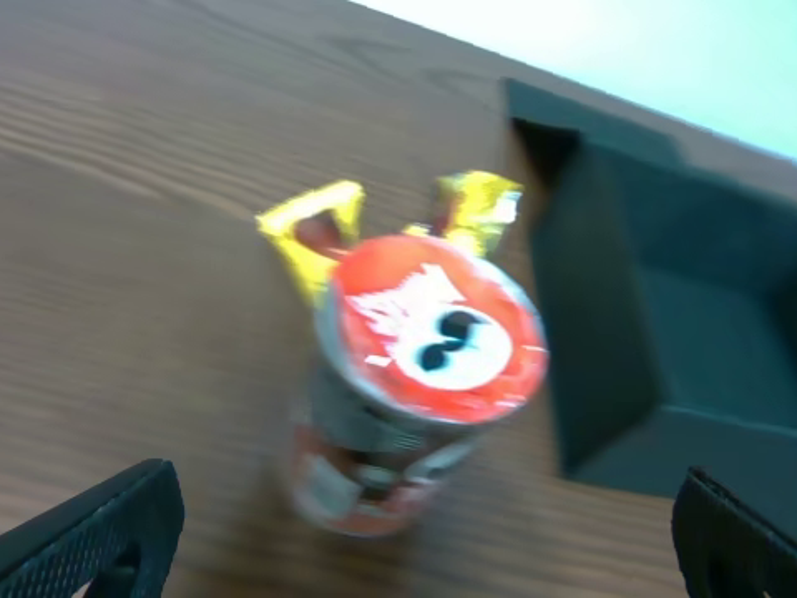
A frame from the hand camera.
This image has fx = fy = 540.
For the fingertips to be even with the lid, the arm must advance 0.072 meters.
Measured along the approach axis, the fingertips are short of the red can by 0.057 meters.
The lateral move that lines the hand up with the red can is 0.002 meters to the right.
